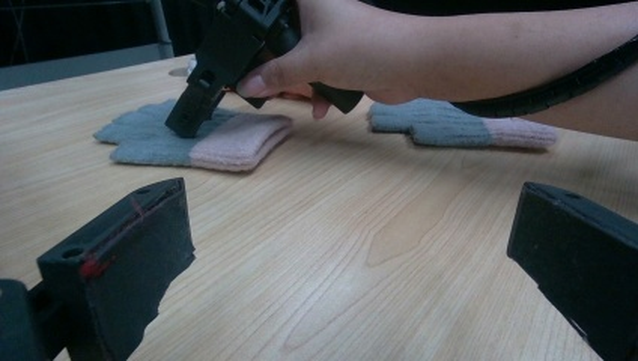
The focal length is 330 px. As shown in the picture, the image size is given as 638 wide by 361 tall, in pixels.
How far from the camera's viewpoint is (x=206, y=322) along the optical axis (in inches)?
5.54

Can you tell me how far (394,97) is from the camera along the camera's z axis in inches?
9.12

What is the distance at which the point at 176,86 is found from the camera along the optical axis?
0.402 metres

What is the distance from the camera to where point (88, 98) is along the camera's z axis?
1.200 ft

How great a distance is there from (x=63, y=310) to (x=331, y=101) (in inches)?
8.66

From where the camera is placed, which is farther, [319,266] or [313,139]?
[313,139]

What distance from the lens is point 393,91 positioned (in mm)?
224

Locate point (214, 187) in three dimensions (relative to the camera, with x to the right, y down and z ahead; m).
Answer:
(-0.072, 0.004, 0.225)

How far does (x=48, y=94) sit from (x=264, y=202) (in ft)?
1.128

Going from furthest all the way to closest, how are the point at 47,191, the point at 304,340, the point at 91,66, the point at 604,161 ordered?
the point at 91,66
the point at 604,161
the point at 47,191
the point at 304,340

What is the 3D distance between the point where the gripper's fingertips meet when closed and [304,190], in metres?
0.111

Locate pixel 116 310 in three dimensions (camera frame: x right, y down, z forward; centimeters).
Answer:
(-4.0, 2.6, 6.4)

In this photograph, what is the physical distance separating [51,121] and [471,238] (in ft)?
1.247

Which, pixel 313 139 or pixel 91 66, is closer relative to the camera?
pixel 313 139

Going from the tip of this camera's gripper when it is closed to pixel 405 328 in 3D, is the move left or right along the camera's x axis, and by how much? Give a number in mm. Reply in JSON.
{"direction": "right", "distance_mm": 28}

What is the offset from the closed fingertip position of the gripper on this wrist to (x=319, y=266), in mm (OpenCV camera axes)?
(-9, 37, 54)

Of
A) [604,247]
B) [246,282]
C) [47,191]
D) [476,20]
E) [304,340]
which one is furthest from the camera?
[47,191]

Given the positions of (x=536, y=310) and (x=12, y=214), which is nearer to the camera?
(x=536, y=310)

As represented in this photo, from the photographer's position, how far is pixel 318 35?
214 mm

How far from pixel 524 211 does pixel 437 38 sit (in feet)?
0.488

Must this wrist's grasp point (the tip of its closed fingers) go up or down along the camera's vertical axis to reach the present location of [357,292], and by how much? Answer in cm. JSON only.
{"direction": "down", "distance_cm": 4.6}

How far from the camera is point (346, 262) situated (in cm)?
17.0

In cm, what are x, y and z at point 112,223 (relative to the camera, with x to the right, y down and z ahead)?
(-4.3, 0.9, 6.7)

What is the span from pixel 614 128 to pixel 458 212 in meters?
0.103

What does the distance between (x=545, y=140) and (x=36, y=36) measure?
1664mm

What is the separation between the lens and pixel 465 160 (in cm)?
26.0

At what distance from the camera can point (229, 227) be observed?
0.626 ft
